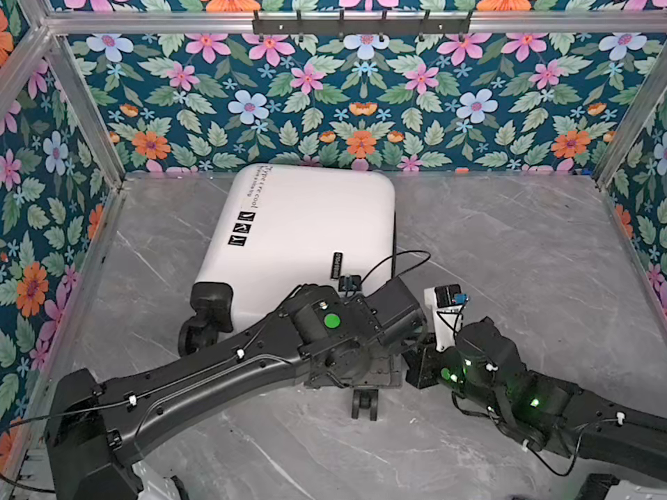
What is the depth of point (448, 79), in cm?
106.5
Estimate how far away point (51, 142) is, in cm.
101.5
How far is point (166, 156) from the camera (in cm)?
121.9
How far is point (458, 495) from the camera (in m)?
0.795
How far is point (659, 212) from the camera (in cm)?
106.4
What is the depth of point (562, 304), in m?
1.006
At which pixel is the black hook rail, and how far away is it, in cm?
(299, 28), 93.5 cm
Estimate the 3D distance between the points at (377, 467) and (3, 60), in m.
0.913
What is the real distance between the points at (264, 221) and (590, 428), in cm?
58.9
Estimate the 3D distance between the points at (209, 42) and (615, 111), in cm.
87.7
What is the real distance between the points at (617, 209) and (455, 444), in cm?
72.0
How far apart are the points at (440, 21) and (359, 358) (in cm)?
66.5
